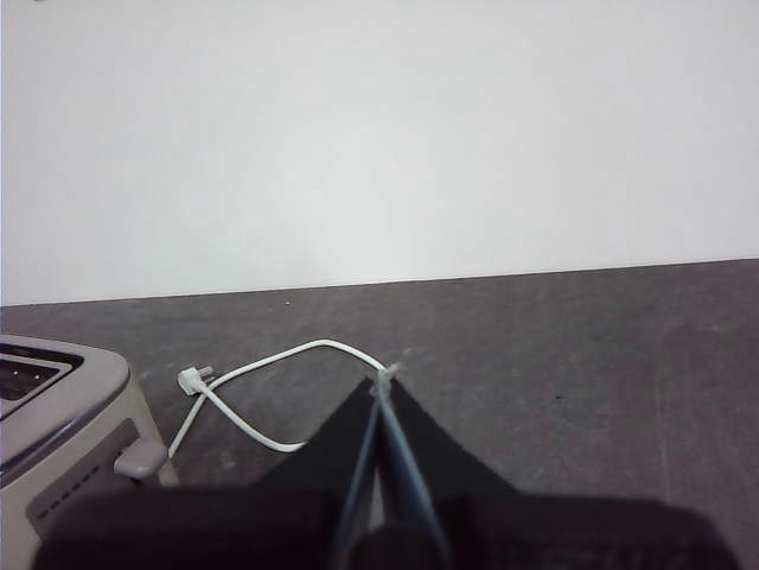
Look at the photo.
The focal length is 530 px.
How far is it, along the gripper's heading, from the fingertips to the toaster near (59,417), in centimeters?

16.7 centimeters

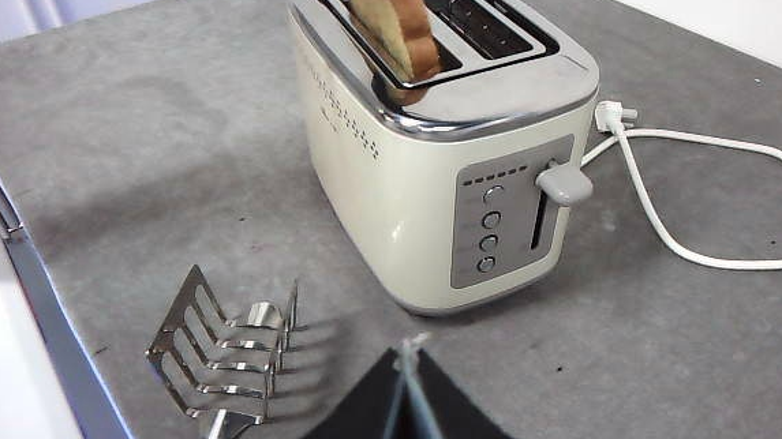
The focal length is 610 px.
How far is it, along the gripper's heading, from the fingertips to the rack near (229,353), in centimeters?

27.0 centimeters

